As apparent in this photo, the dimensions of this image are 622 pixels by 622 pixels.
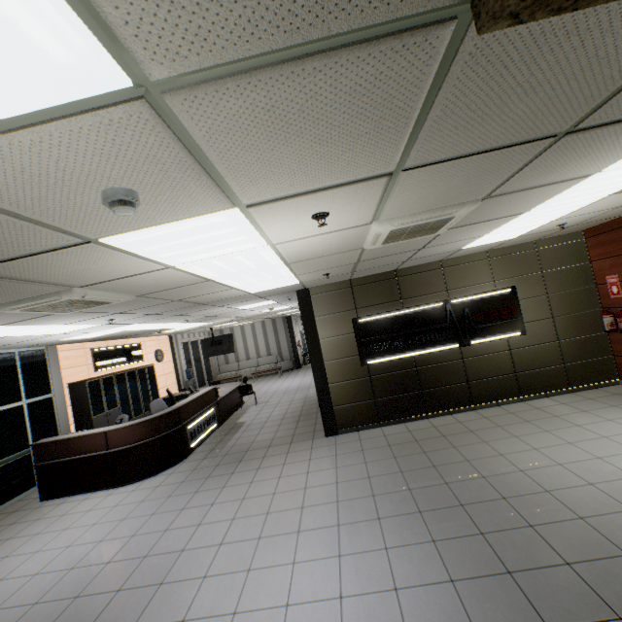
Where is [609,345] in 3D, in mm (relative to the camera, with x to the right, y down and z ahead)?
(6242, 721, 6496)

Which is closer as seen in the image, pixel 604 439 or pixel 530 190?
pixel 530 190

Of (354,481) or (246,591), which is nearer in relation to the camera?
(246,591)

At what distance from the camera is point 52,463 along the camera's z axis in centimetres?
643

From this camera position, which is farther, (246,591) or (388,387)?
(388,387)

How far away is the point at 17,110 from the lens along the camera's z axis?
95cm

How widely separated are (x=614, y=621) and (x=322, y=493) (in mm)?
3156

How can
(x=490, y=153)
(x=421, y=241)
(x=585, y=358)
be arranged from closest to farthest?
1. (x=490, y=153)
2. (x=421, y=241)
3. (x=585, y=358)

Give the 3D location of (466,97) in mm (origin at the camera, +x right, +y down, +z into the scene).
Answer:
(665, -910, 1326)

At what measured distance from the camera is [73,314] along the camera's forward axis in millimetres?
4445

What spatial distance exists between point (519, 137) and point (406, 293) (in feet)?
16.8

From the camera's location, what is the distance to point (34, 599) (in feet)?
11.8

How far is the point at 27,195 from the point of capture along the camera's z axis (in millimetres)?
1393

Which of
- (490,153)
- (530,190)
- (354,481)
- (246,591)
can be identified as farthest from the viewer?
(354,481)

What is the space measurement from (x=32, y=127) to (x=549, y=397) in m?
8.43

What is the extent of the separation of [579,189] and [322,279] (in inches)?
152

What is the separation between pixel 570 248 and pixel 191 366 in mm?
15749

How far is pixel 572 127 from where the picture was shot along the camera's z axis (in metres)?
1.83

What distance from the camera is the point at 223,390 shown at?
1128cm

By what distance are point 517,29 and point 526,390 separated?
7254 millimetres

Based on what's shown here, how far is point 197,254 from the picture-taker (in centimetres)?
278

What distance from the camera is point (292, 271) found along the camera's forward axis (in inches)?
182

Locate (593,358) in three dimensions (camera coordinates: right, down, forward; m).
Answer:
(5.91, 0.99, 6.51)
